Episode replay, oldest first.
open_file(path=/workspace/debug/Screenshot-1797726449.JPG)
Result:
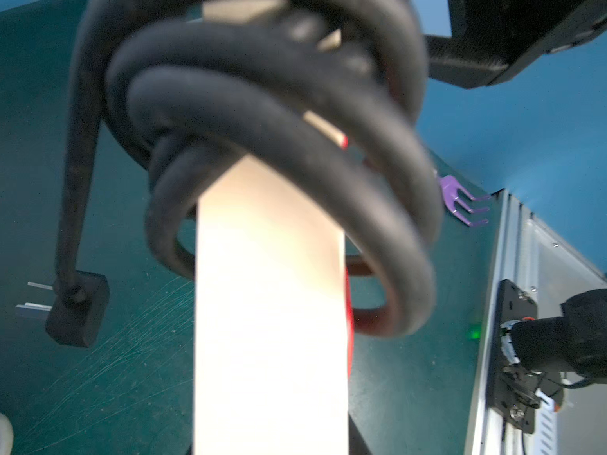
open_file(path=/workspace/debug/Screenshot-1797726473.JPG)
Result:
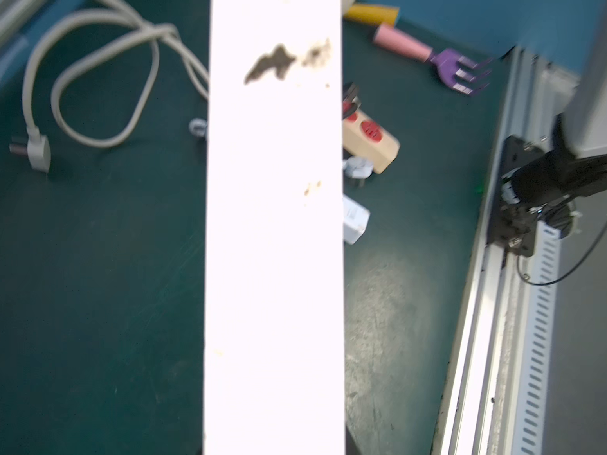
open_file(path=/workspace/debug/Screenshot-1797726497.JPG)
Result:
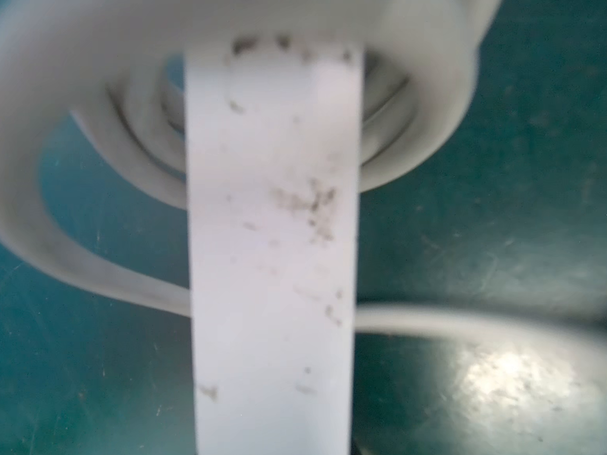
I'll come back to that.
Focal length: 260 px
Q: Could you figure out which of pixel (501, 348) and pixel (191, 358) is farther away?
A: pixel (191, 358)
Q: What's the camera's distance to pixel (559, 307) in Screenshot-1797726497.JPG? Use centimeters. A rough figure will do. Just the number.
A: 8
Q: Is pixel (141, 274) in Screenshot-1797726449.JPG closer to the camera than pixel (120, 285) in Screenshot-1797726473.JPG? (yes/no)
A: yes
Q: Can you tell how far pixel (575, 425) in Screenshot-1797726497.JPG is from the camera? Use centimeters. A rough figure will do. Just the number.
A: 8
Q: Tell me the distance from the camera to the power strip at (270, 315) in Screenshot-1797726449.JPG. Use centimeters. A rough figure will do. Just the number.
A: 6
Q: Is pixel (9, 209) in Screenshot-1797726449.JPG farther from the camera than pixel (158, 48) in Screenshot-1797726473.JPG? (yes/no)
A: no
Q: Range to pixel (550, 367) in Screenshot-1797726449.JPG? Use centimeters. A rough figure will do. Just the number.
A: 37
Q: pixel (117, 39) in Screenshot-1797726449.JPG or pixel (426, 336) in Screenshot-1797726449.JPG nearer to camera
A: pixel (117, 39) in Screenshot-1797726449.JPG
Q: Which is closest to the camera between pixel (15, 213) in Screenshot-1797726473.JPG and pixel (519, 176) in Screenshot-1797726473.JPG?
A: pixel (15, 213) in Screenshot-1797726473.JPG
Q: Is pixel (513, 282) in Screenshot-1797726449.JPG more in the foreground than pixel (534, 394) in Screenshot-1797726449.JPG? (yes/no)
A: no
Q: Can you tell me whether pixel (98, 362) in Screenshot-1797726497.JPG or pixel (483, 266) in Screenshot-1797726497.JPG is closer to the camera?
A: pixel (483, 266) in Screenshot-1797726497.JPG
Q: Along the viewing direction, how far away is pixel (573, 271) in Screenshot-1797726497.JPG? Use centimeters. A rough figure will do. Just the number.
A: 8
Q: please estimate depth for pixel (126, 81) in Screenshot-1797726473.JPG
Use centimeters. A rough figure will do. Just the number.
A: 37
